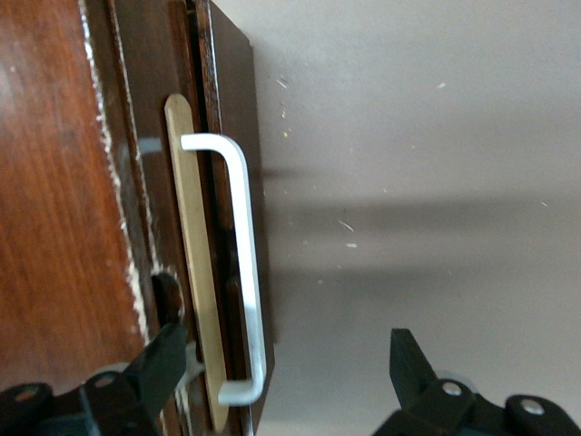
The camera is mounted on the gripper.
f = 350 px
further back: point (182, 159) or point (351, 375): point (351, 375)
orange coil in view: no
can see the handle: yes
